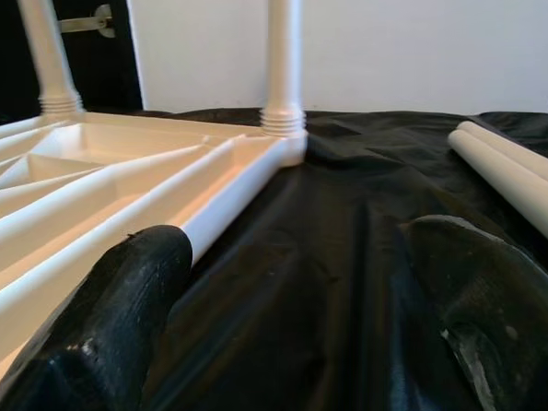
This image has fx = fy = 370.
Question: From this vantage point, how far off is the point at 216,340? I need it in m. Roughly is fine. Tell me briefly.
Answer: Seen from the camera, the point at 216,340 lies at a depth of 0.18 metres.

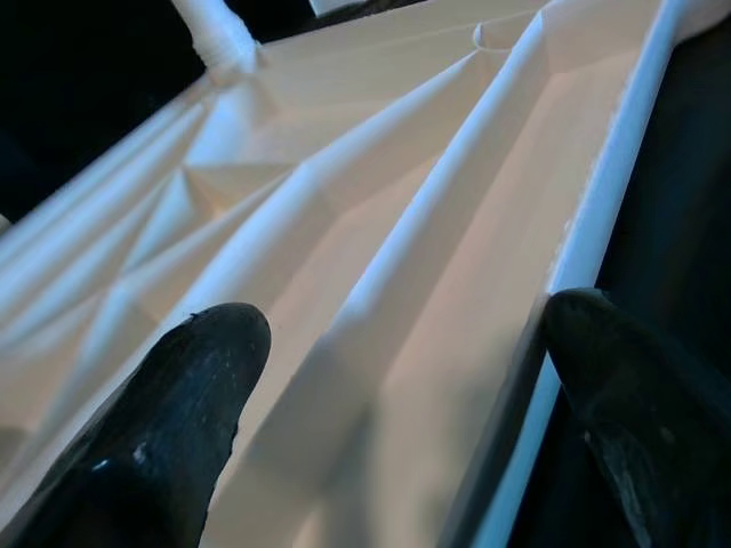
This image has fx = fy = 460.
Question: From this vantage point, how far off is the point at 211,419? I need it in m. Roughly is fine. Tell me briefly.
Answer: Seen from the camera, the point at 211,419 lies at a depth of 0.07 metres.

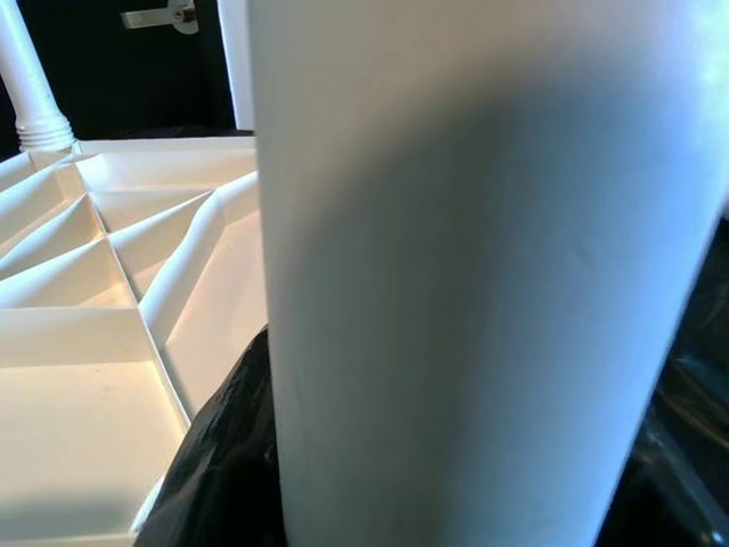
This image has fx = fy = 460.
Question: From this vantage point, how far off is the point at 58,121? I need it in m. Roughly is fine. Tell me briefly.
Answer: Seen from the camera, the point at 58,121 lies at a depth of 0.48 metres.

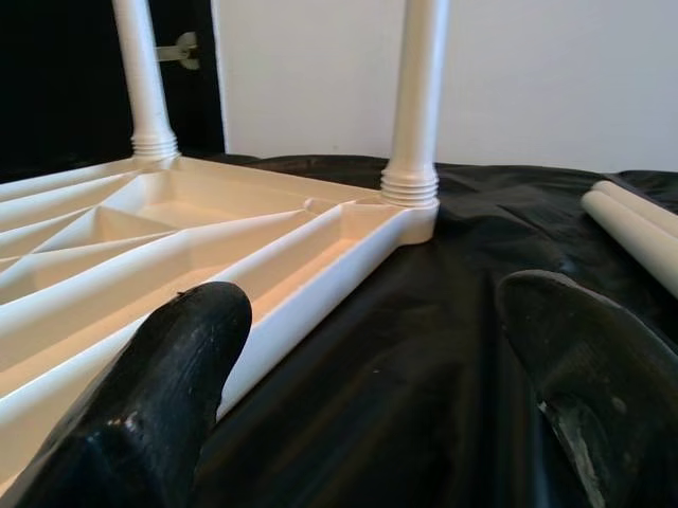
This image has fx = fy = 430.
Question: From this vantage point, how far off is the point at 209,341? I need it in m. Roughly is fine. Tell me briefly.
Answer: Seen from the camera, the point at 209,341 lies at a depth of 0.08 metres.

